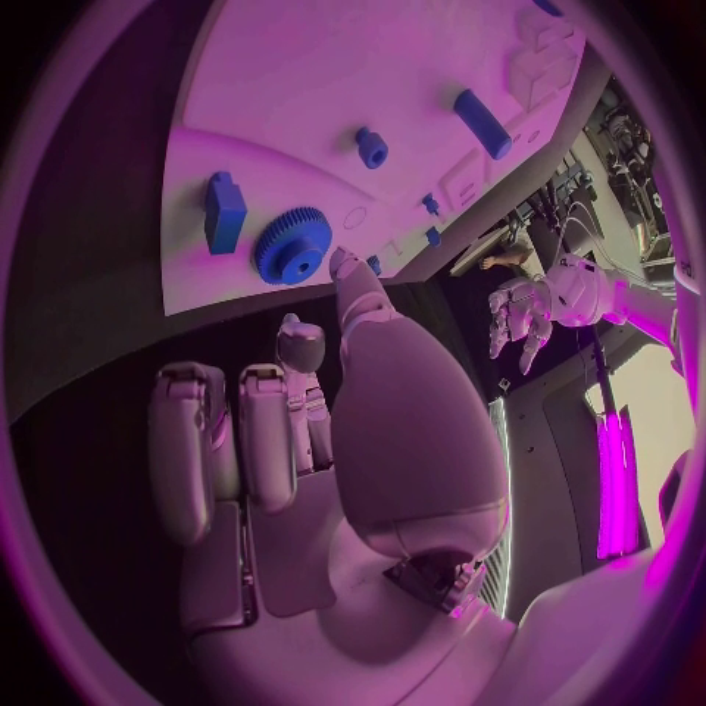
[request] For this image, is the spot at pixel (450, 208) less than 190mm away from the camera?
1) No
2) Yes
[reply] 1
[request] depth from camera for the spot at pixel (336, 144)
1) 162mm
2) 76mm
[reply] 2
[request] ok so the spot at pixel (318, 174) and the spot at pixel (499, 419), which one is further away from the camera in this shot
1) the spot at pixel (318, 174)
2) the spot at pixel (499, 419)
[reply] 2
[request] Which is the closer of the two, the spot at pixel (446, 165) or the spot at pixel (408, 227)?
1) the spot at pixel (446, 165)
2) the spot at pixel (408, 227)
[reply] 1
